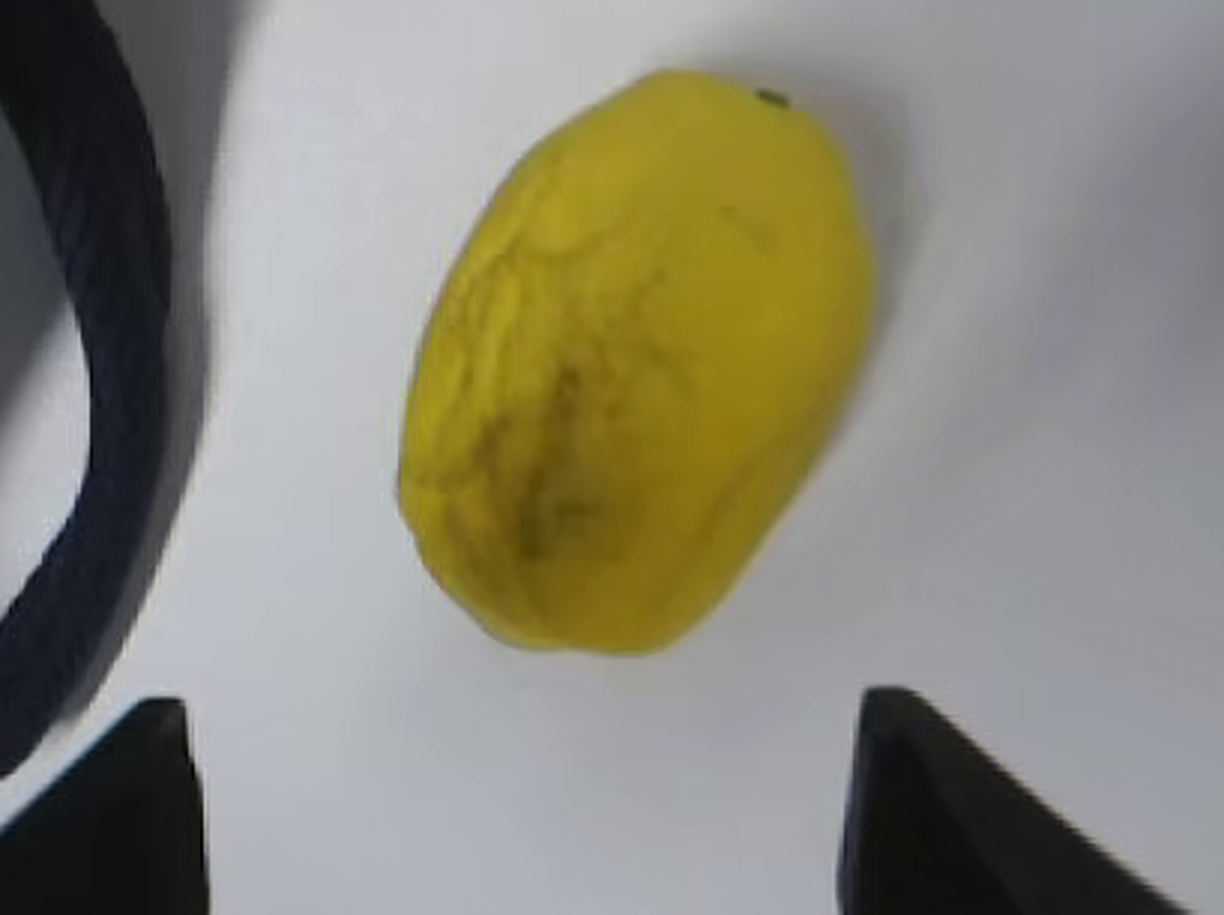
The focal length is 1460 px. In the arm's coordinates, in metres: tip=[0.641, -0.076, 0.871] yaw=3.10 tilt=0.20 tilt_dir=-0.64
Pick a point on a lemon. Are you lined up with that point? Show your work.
Lemon: at (650, 324)
Spot straight below the gripper: (565, 614)
Error right in the image: about 0.008 m
Error up in the image: about 0.032 m
Image right, in the arm's axes = (cos(yaw), sin(yaw)) = (cos(3.10), sin(3.10)) = (-0.999, 0.042)
Image up, in the arm's axes = (-sin(yaw), cos(yaw)) = (-0.042, -0.999)
Move = error right * image right + error up * image up = 0.008 * (-0.999, 0.042) + 0.032 * (-0.042, -0.999) = (-0.009, -0.032) m
Target = tip + move = (0.641, -0.076) + (-0.009, -0.032) = (0.632, -0.108) m
Length of the move = sqrt((-0.009)^2 + (-0.032)^2) = 0.033 m
Lined up (within 0.02 m)? 0.033 >= 0.02, so no
